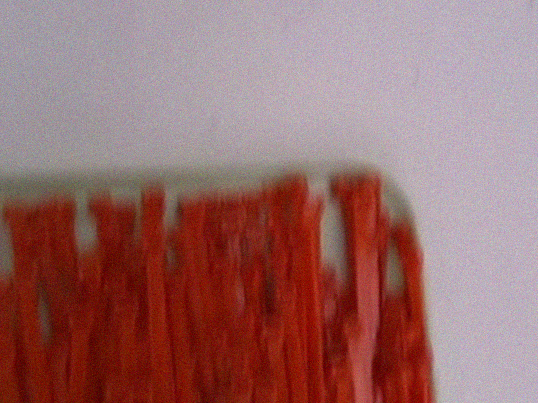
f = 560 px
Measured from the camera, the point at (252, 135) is 26.5 cm away.
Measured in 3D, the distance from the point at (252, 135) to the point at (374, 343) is 11.0 cm.
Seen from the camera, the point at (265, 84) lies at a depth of 27.1 cm.
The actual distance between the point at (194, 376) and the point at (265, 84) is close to 13.8 cm.
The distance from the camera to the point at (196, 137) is 25.9 cm.
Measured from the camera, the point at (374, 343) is 24.7 cm away.
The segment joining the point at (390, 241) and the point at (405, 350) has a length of 5.2 cm.
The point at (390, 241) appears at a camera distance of 26.4 cm.
